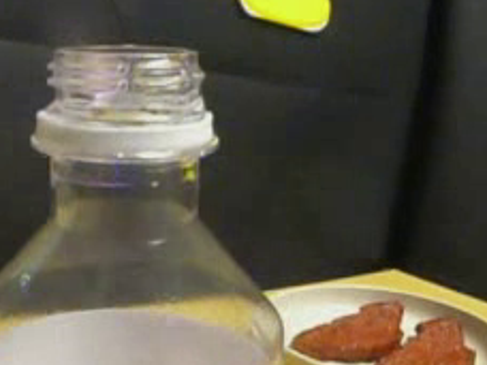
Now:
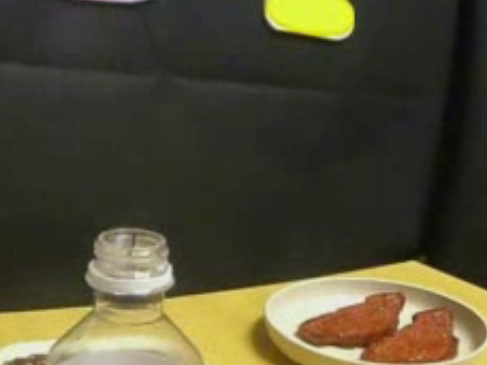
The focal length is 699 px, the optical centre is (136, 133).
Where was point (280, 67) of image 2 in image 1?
[250, 56]
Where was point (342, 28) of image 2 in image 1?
[318, 19]
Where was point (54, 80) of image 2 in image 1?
[7, 53]
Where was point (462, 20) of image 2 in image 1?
[434, 20]
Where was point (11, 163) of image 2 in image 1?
out of view
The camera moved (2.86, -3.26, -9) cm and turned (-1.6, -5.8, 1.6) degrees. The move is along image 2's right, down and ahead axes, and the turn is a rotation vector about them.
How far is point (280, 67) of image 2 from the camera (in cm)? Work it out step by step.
In image 1: (250, 56)
Lens distortion: too large to triangulate
Depth ≈ 85.8 cm
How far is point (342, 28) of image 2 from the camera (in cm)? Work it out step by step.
In image 1: (318, 19)
Lens distortion: too large to triangulate
Depth ≈ 91.5 cm
